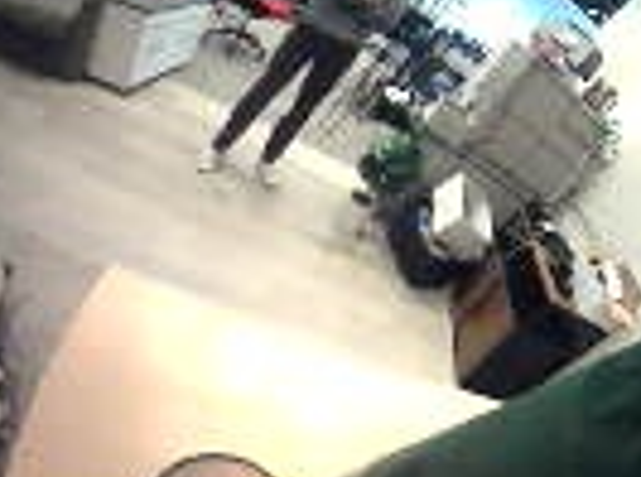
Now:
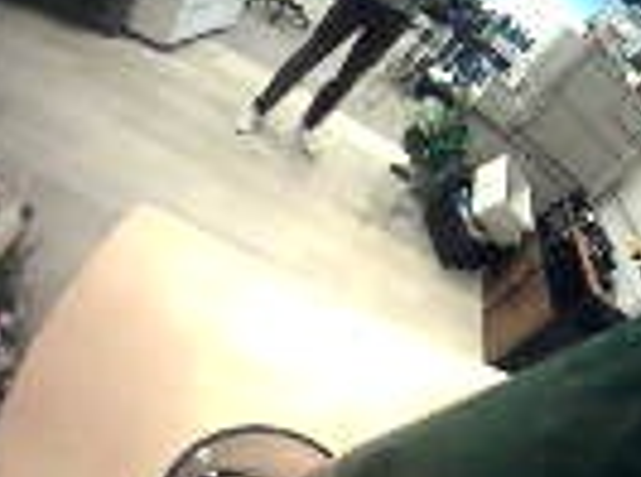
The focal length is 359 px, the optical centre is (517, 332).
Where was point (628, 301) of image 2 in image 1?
[588, 306]
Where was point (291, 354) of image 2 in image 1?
[251, 391]
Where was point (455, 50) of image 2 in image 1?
[410, 68]
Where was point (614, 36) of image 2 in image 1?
[558, 47]
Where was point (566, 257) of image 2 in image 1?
[525, 268]
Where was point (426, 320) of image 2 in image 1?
[390, 345]
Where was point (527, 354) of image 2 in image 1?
[493, 365]
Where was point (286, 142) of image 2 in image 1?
[247, 176]
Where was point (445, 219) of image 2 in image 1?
[407, 239]
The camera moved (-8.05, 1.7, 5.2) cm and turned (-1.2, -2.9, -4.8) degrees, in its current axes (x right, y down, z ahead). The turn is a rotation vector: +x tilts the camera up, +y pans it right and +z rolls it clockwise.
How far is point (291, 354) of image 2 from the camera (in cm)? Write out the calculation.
Same point in image 1: (251, 391)
Lens distortion: too large to triangulate
Estimated depth ≈ 43.7 cm
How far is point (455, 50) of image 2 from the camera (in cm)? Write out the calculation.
Same point in image 1: (410, 68)
Lens distortion: too large to triangulate
Estimated depth ≈ 321.4 cm
